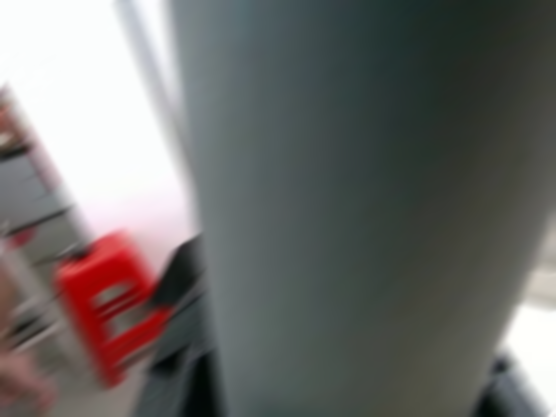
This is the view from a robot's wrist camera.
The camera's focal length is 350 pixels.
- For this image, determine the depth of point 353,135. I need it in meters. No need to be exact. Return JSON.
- {"answer_m": 0.04}
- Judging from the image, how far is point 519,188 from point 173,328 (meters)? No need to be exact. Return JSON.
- {"answer_m": 0.06}
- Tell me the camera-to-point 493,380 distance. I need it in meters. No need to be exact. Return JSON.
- {"answer_m": 0.06}
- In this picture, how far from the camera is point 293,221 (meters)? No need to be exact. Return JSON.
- {"answer_m": 0.05}
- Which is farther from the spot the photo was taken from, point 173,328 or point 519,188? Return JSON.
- {"answer": "point 173,328"}
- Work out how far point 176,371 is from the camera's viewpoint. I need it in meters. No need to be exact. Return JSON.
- {"answer_m": 0.06}
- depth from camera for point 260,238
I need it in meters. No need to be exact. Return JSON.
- {"answer_m": 0.05}
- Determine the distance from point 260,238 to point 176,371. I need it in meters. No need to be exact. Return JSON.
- {"answer_m": 0.03}
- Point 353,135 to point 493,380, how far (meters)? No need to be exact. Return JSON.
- {"answer_m": 0.05}
